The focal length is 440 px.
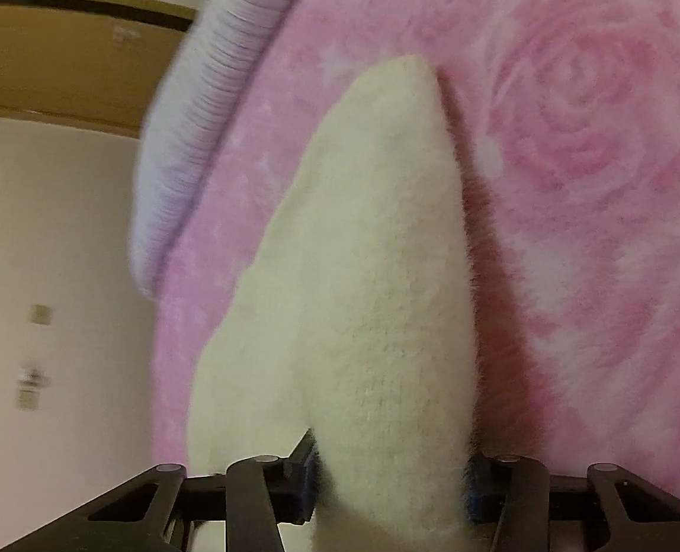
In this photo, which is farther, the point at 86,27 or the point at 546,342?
the point at 86,27

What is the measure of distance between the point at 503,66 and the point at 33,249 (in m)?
2.159

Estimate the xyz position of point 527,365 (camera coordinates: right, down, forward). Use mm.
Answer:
(55, 26, 121)

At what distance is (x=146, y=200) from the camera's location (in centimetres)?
98.4

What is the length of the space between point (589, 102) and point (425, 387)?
0.345ft

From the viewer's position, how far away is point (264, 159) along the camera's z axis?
496 millimetres

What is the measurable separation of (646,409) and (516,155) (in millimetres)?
96

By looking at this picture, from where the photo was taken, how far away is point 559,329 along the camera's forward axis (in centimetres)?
11.4

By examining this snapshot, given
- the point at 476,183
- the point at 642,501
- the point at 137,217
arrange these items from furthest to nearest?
the point at 137,217
the point at 476,183
the point at 642,501

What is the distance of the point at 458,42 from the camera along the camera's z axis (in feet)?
0.633

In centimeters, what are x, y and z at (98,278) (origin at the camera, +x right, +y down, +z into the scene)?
(-111.5, -2.4, 183.2)

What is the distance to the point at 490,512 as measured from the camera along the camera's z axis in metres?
0.082

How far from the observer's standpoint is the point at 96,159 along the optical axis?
2103mm

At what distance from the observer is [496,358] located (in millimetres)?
132

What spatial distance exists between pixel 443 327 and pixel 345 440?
3.9 cm

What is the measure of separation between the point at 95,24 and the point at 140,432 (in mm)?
1902

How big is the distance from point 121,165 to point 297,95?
83.59 inches

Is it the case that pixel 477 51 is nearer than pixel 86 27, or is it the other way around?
pixel 477 51

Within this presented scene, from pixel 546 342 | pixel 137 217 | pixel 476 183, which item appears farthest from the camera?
pixel 137 217

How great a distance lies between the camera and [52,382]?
59.68 inches

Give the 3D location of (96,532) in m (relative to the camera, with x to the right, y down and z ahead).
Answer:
(-0.043, 0.040, 0.057)

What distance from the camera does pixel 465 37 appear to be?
0.618 feet

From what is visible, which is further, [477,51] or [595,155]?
[477,51]
